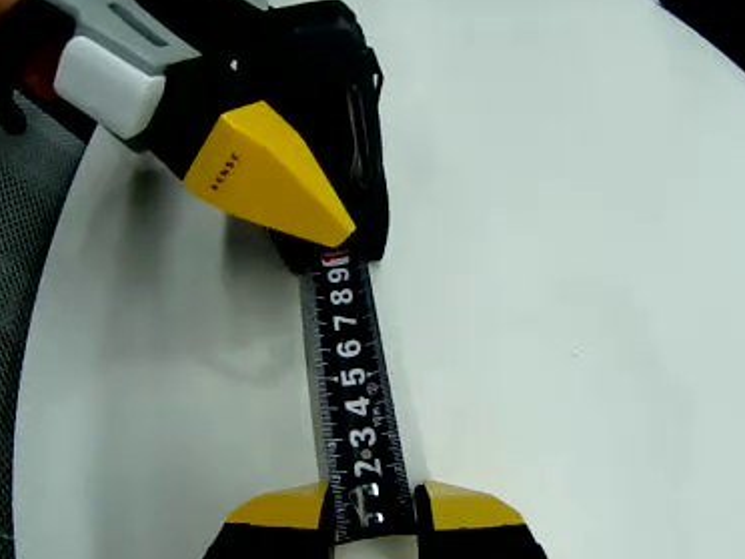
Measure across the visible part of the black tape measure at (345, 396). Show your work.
Physical span ≈ 2.3 cm
Edges: (316, 401), (389, 389)
Span in pixels = sqrt((389 - 316)^2 + (401 - 389)^2) = 74 px
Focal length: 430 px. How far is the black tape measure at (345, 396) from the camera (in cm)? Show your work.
Distance = focal length * physical span / span in pixels = 430 * 2.3 / 74 = 13.4 cm
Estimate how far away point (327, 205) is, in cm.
11.9
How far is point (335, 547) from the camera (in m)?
0.116
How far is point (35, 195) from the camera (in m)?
0.207
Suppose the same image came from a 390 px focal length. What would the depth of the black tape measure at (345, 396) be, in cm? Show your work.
Distance = focal length * physical span / span in pixels = 390 * 2.3 / 74 = 12.1 cm
